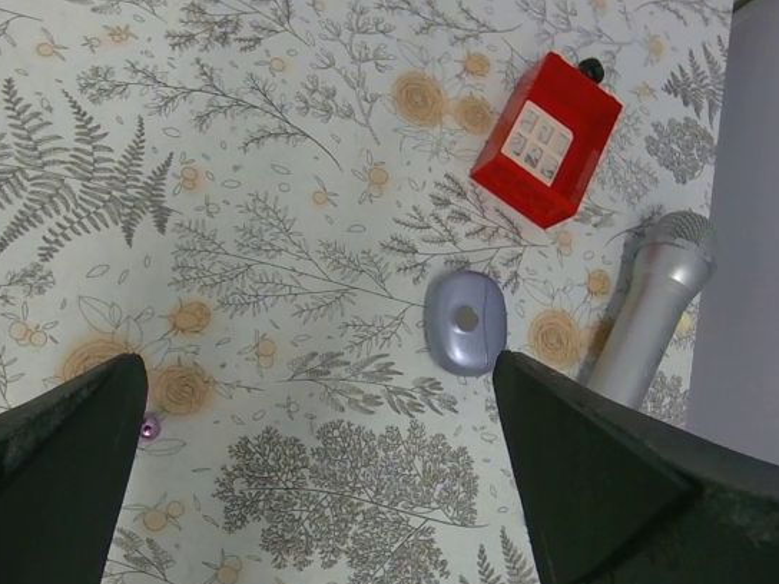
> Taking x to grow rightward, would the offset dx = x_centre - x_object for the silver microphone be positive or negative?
negative
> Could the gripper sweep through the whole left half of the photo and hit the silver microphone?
no
